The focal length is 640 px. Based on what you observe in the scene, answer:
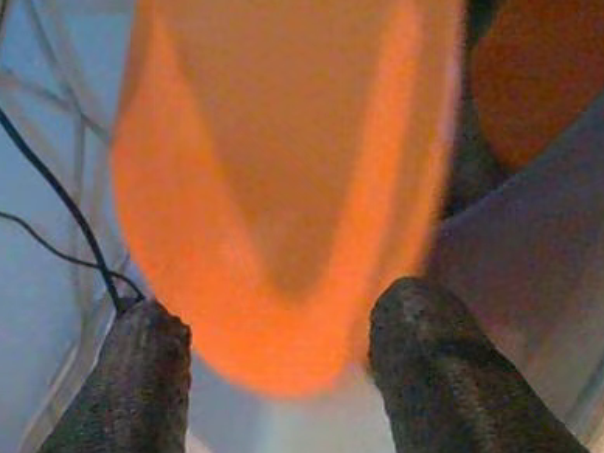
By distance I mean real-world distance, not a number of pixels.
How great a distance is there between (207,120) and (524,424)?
0.217m

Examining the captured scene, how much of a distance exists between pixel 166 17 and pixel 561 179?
0.609 ft

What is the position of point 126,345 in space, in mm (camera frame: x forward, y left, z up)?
(81, 23, -16)

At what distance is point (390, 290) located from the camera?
0.098 meters

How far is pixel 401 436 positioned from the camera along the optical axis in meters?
0.084

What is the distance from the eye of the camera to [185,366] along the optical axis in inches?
3.41

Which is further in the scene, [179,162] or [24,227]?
[24,227]

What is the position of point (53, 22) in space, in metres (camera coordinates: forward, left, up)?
(0.499, 0.198, 0.163)

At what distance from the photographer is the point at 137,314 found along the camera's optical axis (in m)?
0.089

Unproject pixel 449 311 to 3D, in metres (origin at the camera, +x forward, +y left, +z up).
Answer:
(0.089, -0.020, -0.012)

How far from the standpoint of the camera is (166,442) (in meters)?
0.070

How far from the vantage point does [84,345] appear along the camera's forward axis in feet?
1.875

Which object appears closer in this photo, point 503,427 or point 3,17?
point 503,427

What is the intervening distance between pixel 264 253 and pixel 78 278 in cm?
37.4

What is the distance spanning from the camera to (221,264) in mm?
253

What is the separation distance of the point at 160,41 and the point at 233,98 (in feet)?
0.191

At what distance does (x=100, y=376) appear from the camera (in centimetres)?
7.5

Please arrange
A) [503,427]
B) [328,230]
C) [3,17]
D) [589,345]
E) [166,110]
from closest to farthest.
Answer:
[503,427], [589,345], [328,230], [166,110], [3,17]

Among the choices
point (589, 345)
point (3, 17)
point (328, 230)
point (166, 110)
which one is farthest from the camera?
point (3, 17)

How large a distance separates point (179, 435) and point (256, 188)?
0.165m

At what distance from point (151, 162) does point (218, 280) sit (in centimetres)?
7.4

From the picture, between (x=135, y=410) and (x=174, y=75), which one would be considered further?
(x=174, y=75)

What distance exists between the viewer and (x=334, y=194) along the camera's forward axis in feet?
0.634
